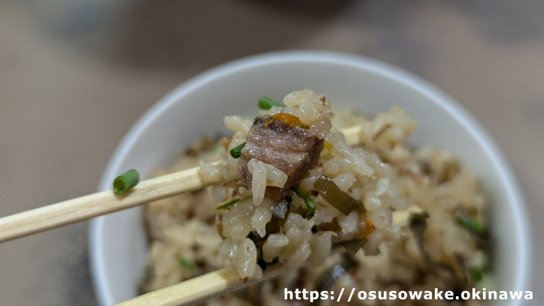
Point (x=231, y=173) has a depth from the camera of 4.5 inches.
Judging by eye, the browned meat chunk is 4.1 inches from the camera.
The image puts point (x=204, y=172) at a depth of 4.6 inches.
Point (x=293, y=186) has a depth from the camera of 4.3 inches.
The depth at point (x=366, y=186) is 4.5 inches.
